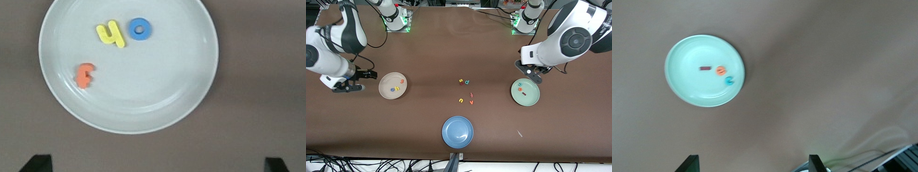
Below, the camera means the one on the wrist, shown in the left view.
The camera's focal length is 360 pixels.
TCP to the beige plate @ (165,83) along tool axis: 27 cm
